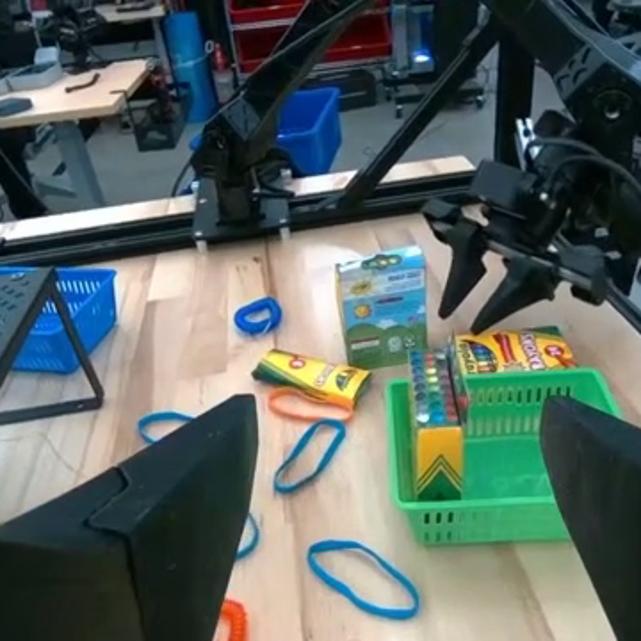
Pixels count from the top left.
how much further forward from the jaw tips to the green basket at [503, 510]
Tell me briefly. Close to 187 millimetres.
Please state the horizontal and vertical adjustment that aligns the gripper's axis with the green basket at [503, 510]. Answer in a sentence. Move the gripper 79 millimetres to the right and 164 millimetres down.
I'd like the distance from the camera to the yellow crayon box at [333, 383]. Answer in a sentence. It's 482 millimetres away.
How far does the yellow crayon box at [333, 383] sit to either side of the jaws? Tell me briefly. Looks like 27 millimetres to the left.
